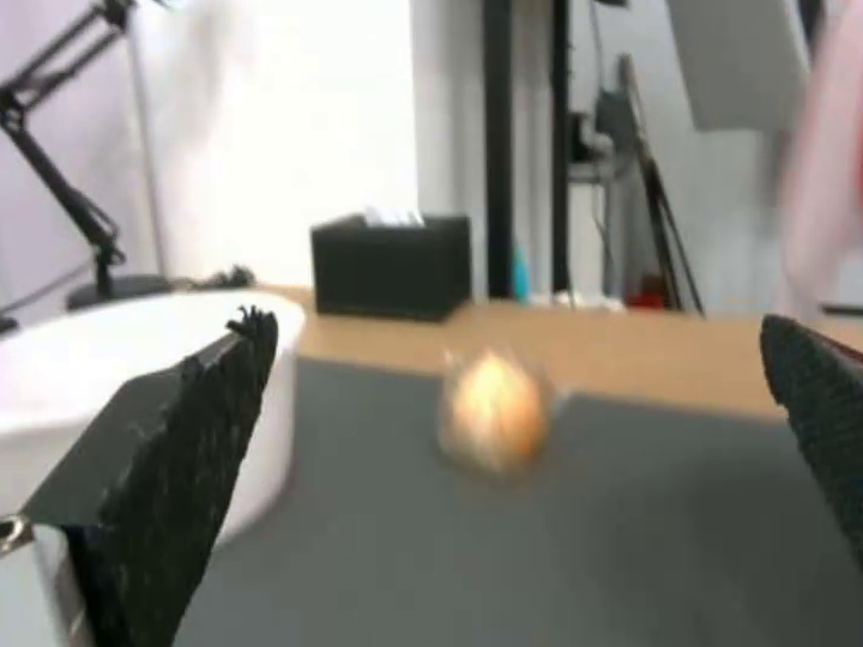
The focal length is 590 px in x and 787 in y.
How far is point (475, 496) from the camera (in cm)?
44.4
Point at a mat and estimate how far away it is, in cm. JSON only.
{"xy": [616, 573], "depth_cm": 36.6}
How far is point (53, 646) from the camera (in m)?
0.061
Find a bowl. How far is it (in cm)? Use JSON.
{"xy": [89, 379], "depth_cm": 47.5}
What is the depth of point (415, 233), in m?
0.781
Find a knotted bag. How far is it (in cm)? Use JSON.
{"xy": [494, 410], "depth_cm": 45.2}
